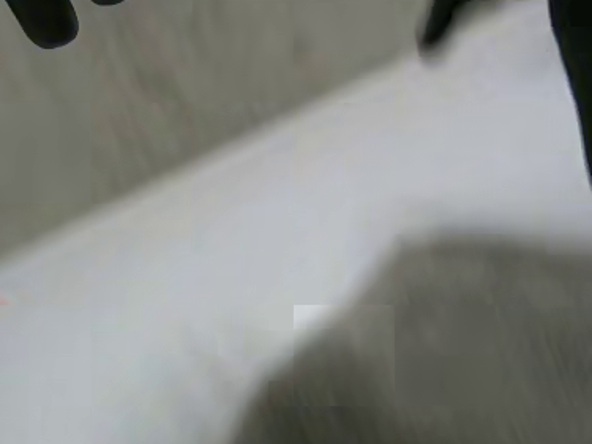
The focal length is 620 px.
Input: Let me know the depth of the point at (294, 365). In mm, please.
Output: 343
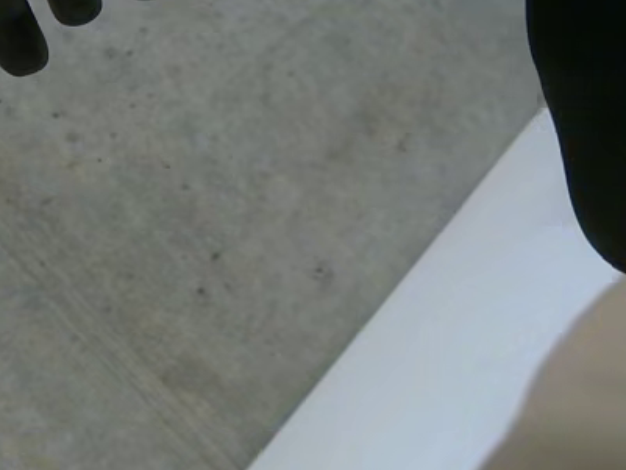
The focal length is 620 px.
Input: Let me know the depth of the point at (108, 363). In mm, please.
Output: 560
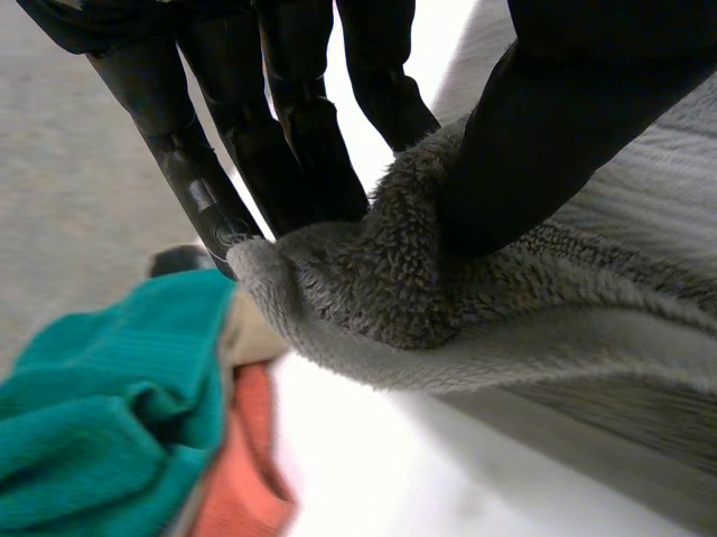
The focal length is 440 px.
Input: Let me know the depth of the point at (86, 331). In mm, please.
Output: 378
